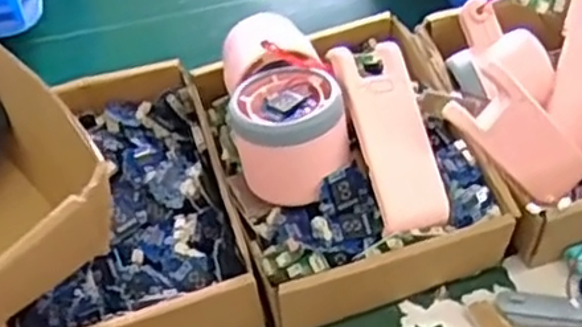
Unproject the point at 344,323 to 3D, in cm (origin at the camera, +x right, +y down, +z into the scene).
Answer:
(2.9, 8.8, 45.3)

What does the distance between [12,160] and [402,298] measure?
22.4 cm

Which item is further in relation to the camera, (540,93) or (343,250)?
(540,93)

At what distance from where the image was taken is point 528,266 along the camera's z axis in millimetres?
465

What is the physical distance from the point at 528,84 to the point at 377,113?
0.347 ft

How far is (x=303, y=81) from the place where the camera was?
1.459ft

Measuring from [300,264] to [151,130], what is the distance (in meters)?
0.131

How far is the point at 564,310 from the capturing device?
0.439 m

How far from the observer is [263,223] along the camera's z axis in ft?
1.481

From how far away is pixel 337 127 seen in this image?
1.431ft

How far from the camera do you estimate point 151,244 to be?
46.5 centimetres

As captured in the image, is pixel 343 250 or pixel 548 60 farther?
pixel 548 60

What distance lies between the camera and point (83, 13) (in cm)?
81.0

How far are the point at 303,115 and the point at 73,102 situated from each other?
160mm

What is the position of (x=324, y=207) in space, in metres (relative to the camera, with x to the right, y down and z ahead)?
(0.018, 0.023, 0.433)

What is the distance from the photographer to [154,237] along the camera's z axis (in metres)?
0.468

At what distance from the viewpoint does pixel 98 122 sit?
50.1cm

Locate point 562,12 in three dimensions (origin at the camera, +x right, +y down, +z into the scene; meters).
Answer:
(0.159, -0.088, 0.486)

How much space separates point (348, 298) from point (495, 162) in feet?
0.357

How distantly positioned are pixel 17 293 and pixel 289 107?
159 millimetres
